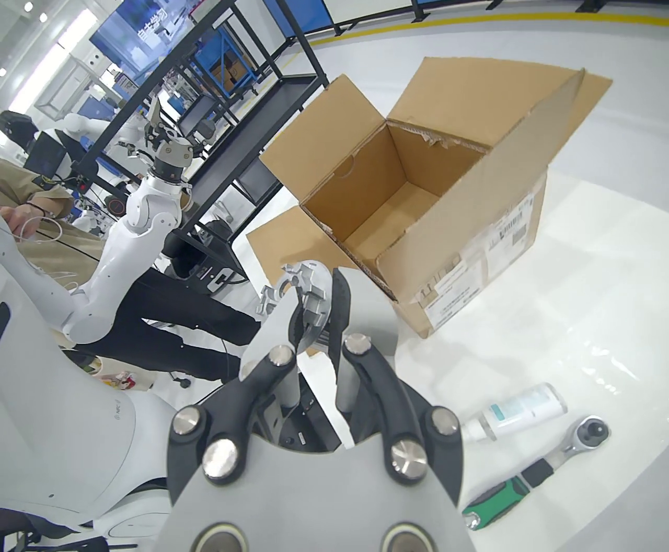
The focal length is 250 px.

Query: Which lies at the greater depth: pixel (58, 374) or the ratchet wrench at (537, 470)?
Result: Pixel (58, 374) lies farther out.
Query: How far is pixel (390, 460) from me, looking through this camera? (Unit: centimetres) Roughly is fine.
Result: The depth is 6 cm.
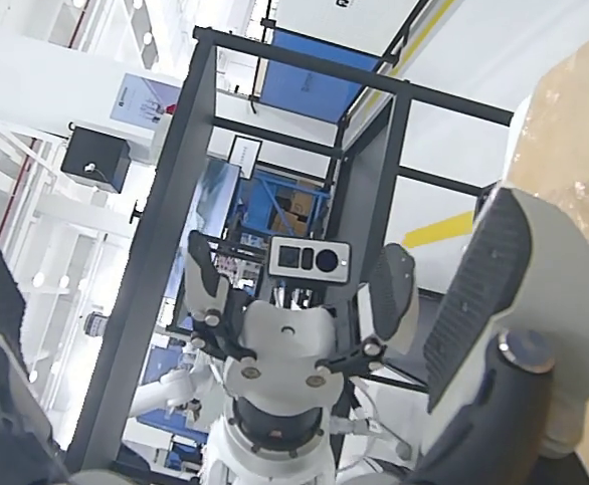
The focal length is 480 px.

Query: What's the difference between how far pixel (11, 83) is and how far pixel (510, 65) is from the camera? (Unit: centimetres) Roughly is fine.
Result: Close to 151 cm.
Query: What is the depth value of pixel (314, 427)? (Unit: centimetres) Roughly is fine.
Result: I'd estimate 34 cm.
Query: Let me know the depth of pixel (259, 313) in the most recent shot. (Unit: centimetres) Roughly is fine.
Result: Depth: 31 cm.
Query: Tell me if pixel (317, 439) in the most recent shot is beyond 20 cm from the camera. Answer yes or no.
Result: yes
